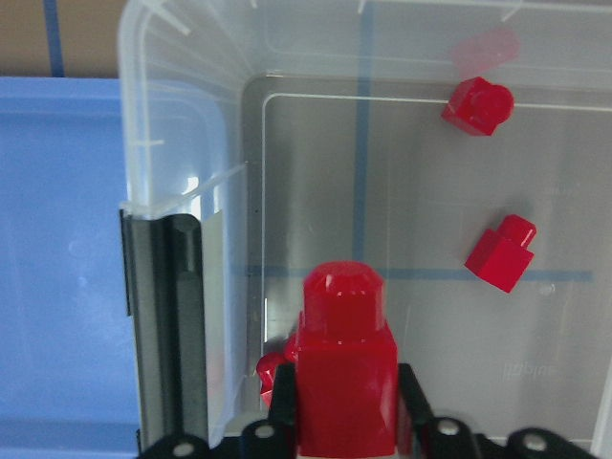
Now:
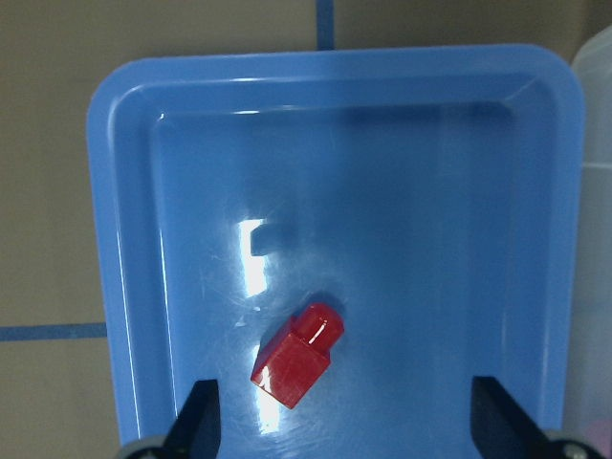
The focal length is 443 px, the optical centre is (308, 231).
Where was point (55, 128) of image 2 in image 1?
out of view
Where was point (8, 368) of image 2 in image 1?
out of view
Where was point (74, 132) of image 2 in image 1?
out of view
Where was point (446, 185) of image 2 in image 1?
hidden
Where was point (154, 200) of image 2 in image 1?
out of view
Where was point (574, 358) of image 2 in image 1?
[260, 309]
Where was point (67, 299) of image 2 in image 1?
out of view
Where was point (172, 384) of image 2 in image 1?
out of view
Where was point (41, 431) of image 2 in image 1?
out of view
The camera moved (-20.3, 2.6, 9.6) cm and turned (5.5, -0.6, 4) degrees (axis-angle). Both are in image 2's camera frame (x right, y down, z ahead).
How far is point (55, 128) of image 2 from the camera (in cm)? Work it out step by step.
Same point in image 1: out of view, so can't triangulate
Depth by eye ≈ 26.2 cm
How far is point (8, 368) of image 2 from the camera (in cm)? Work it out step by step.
Same point in image 1: out of view, so can't triangulate
Depth by eye ≈ 28.5 cm
